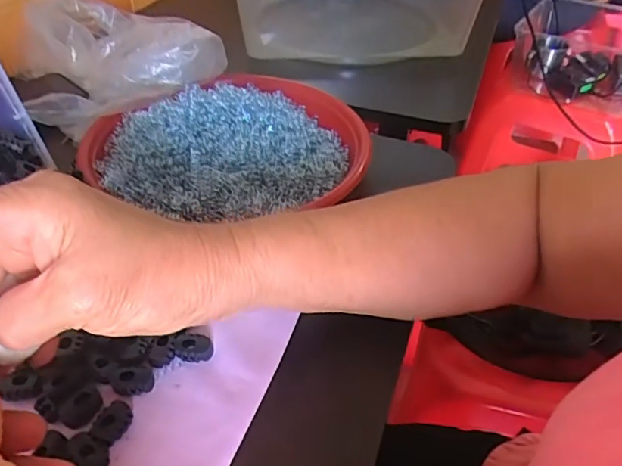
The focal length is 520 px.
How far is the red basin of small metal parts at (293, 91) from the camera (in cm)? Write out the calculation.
Opposite edges: (83, 135), (370, 163)
Real size ≈ 24.1 cm
Size in the image = sqrt((370 - 83)^2 + (163 - 135)^2) = 288 px
Distance from the camera = focal length * real size / size in the image = 520 * 24.1 / 288 = 43.5 cm
